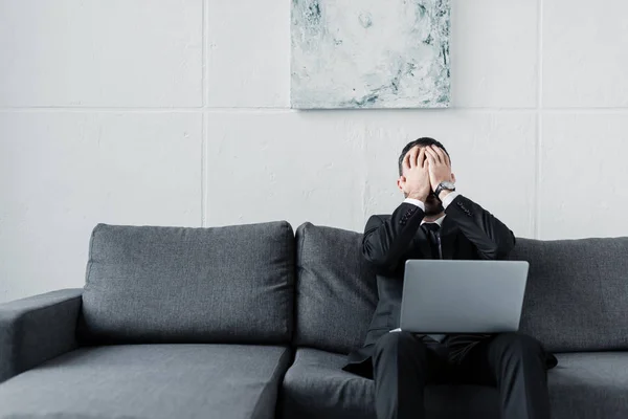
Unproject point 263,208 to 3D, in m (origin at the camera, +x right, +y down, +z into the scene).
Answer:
(-0.24, 0.00, 3.32)

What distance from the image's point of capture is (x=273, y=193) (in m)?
3.31

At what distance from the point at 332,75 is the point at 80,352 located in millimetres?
1616

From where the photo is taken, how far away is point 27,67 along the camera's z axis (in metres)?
3.36

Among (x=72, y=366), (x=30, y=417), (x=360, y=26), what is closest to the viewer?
(x=30, y=417)

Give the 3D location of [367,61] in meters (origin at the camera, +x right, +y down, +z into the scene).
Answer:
(0.25, -0.68, 3.25)

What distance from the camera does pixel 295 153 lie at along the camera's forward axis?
3.31 m

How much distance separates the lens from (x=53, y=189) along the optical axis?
11.0 ft

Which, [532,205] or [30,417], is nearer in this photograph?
[30,417]

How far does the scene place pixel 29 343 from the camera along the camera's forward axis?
2.38 m

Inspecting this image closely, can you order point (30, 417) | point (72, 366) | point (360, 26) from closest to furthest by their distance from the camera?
point (30, 417) → point (72, 366) → point (360, 26)

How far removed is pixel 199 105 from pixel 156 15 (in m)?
0.47

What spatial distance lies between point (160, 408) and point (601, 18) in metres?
2.63

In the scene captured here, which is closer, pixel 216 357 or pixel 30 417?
pixel 30 417

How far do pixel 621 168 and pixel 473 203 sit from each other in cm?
111

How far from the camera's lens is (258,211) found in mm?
3318

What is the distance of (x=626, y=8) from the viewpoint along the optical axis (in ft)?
10.7

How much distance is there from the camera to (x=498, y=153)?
10.8ft

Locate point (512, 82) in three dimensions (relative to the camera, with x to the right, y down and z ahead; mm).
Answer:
(921, -591, 3297)

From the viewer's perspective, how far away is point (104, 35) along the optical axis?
10.9 ft

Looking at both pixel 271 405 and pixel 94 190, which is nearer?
pixel 271 405

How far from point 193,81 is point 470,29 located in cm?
132

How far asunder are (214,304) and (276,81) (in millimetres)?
1149
